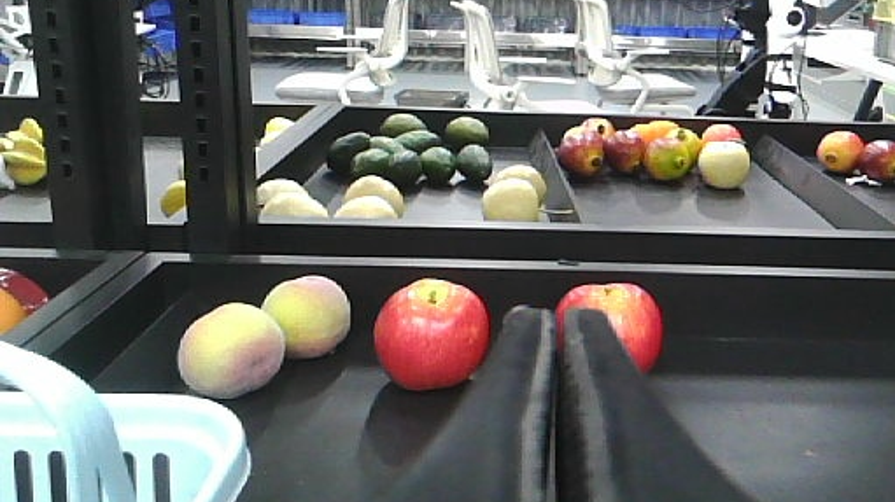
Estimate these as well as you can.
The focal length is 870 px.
Set the gripper width for the bright apple located at <433, 322>: how wide is it, in inches?

3.8 in

Please report the distance between the lens and the bright apple located at <433, 322>. Measure in inches.

28.2 in

I want to know how far the basket located at <72, 438> is from the camera. Measure in inches.

10.3 in

